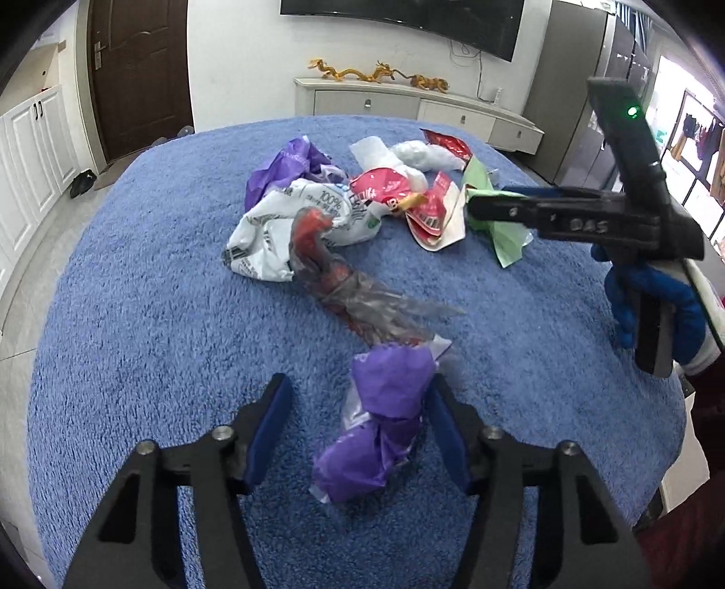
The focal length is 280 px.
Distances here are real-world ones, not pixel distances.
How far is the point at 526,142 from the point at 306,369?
231.3 cm

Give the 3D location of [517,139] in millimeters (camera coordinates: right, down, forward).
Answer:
(1165, -1218, 1532)

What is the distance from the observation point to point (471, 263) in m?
0.190

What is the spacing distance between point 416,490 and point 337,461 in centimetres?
4.4

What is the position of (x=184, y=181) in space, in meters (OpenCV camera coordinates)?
(-0.183, -0.130, 0.229)

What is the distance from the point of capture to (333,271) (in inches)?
5.55

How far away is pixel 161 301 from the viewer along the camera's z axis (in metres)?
0.143

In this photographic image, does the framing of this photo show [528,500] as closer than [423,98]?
Yes

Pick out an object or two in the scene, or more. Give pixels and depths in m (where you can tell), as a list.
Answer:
- crumpled purple wrapper [381,430]: 0.095 m
- dark reddish twisted wrapper [335,280]: 0.141 m
- white printed bag [285,226]
- purple bag [285,167]: 0.175 m

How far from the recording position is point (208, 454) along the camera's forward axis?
2.48 inches

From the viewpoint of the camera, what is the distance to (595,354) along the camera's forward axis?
0.497ft

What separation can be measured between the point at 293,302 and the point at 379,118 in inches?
15.57

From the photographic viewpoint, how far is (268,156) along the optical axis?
26.6 centimetres

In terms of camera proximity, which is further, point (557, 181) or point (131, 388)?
point (557, 181)

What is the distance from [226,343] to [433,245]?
14.5 cm

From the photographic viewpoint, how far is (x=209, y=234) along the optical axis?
0.181 meters

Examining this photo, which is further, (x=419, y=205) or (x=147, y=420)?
(x=419, y=205)

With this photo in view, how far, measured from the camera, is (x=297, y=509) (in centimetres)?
9.1
